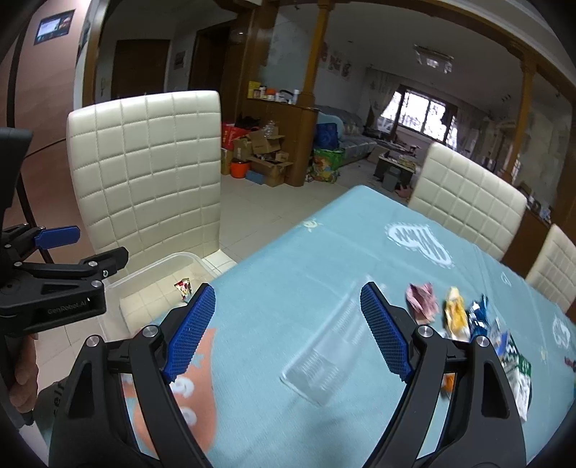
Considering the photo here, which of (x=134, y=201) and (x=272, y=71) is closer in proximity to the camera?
(x=134, y=201)

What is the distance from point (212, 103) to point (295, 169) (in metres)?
1.852

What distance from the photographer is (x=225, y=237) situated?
1498 mm

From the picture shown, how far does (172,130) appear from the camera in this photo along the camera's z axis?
421 millimetres

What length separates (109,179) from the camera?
0.344 metres

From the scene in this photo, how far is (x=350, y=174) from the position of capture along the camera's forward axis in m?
3.085

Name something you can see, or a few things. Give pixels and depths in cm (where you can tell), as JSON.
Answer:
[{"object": "clear plastic lid", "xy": [331, 356]}, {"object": "pink wrapper", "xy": [421, 301], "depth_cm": 24.8}, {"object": "yellow wrapper", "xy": [455, 313], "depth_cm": 22.2}, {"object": "blue tablecloth", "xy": [306, 270], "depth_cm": 28.3}]

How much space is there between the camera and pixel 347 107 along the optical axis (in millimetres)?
4405

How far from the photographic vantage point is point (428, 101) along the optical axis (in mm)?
3949

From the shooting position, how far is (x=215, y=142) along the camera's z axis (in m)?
0.512

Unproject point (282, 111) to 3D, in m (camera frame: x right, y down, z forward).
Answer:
(-0.056, -1.227, 2.050)

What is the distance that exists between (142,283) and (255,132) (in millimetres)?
1996

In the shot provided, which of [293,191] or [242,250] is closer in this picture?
[242,250]

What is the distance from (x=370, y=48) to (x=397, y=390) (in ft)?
16.403

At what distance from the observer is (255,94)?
2.197 metres

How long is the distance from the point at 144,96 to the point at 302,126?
1867 mm

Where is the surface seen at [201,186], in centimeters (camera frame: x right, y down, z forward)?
(-22.4, -11.7, 54.5)
